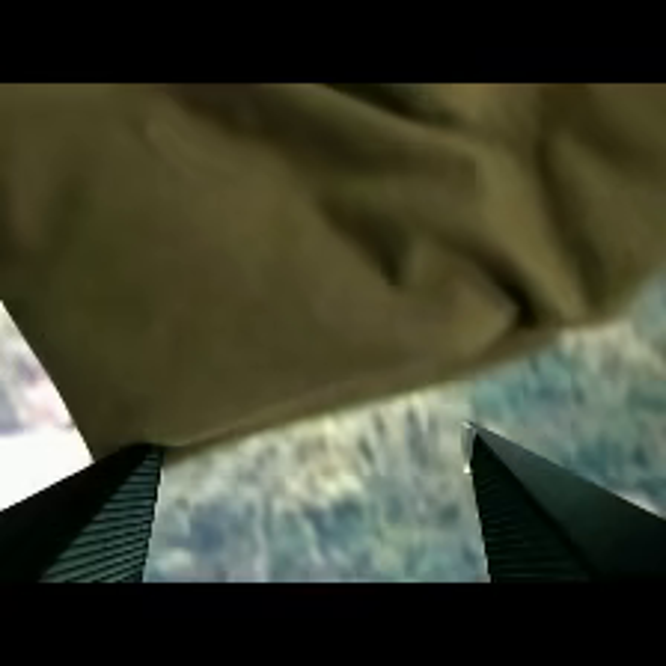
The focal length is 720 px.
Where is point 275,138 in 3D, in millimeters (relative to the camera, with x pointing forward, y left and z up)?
(210, 10, 61)

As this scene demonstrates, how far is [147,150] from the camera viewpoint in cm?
20.3

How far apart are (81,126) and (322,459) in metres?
0.123

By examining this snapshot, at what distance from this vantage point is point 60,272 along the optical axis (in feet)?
0.678

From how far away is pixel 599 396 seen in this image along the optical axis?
0.789ft

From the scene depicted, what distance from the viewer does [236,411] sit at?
0.716 ft

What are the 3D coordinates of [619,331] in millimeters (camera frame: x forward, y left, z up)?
(238, -103, 4)

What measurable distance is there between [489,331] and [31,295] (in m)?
0.139

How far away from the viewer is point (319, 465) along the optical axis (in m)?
0.229

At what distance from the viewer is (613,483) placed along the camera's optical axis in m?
0.246

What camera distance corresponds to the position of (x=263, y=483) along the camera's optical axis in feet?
0.742

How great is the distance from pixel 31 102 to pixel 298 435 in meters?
0.124

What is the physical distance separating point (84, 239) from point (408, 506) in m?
0.132

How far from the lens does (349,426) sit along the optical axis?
228 millimetres

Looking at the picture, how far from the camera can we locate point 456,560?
24.1cm

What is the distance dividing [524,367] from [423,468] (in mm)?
47

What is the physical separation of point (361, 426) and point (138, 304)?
0.260ft

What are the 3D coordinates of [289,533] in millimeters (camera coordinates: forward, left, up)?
(230, 7, -61)
